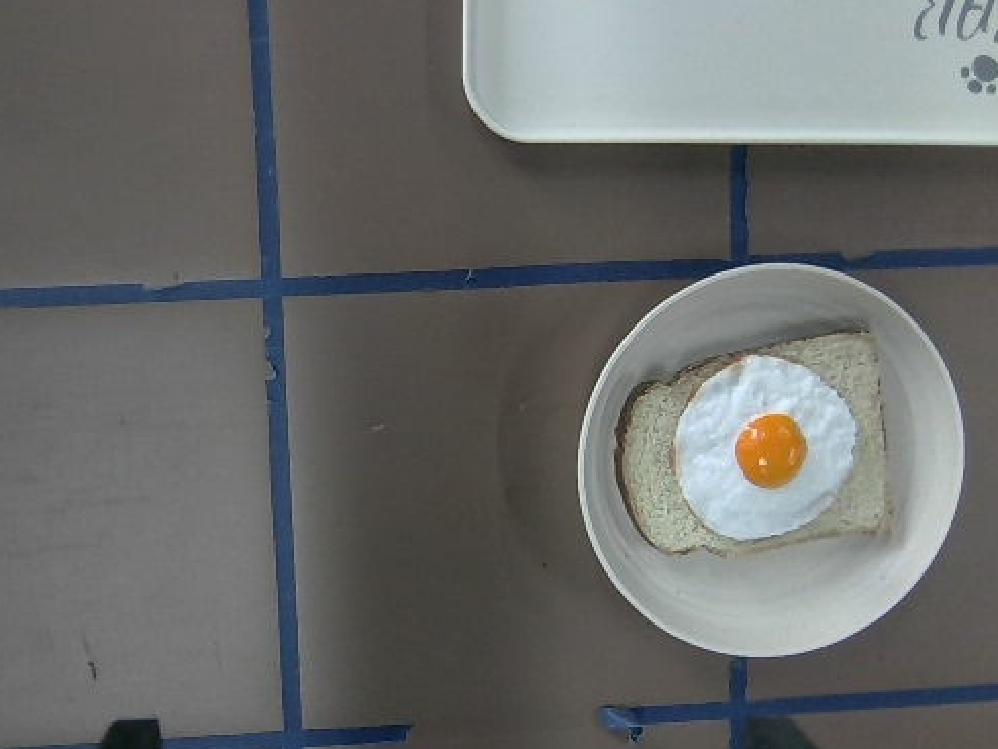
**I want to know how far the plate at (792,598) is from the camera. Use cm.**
50 centimetres.

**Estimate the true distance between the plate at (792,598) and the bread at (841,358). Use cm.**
13 centimetres.

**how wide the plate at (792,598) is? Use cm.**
20 centimetres.

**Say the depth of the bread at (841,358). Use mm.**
476 millimetres.

